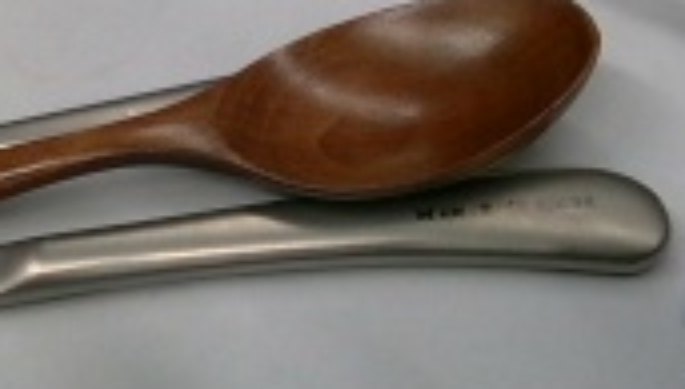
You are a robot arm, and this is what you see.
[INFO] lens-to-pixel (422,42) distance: 15.4 cm
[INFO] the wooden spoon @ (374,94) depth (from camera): 15.1 cm
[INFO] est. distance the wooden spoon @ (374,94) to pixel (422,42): 1.3 cm
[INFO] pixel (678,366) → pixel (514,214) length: 3.1 cm
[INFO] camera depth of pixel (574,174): 15.4 cm
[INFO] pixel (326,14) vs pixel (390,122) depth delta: 3.6 cm
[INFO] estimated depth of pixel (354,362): 14.4 cm
